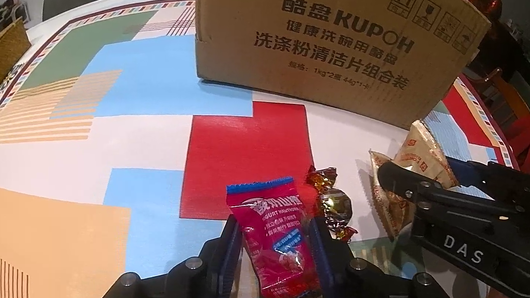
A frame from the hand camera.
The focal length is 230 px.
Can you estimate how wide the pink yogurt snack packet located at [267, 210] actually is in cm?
3.2 centimeters
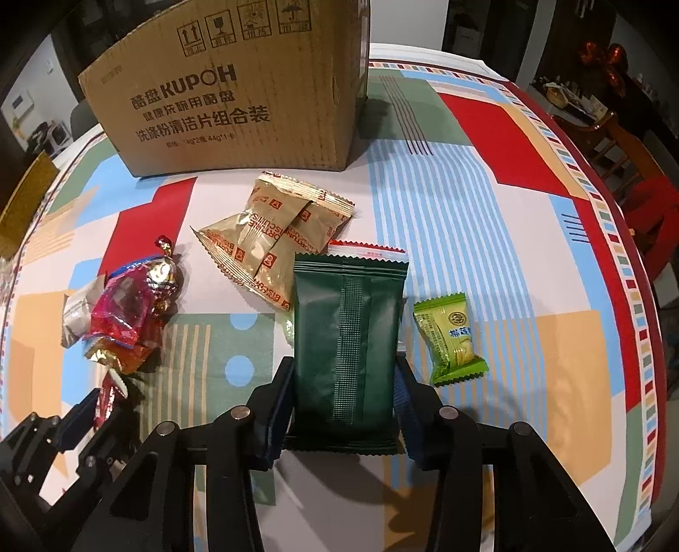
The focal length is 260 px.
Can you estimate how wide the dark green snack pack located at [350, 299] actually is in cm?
4.4 centimeters
